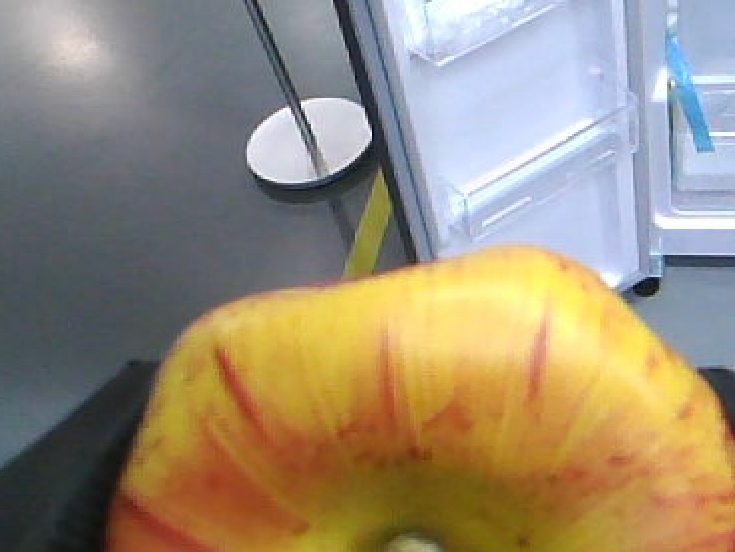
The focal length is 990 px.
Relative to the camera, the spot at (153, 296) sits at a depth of 190 centimeters.
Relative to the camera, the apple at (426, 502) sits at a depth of 9 centimeters.
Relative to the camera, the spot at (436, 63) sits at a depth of 103 centimeters.
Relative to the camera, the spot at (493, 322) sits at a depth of 9 centimeters.
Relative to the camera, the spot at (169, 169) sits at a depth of 216 centimeters.
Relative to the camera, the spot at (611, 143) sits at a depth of 131 centimeters.
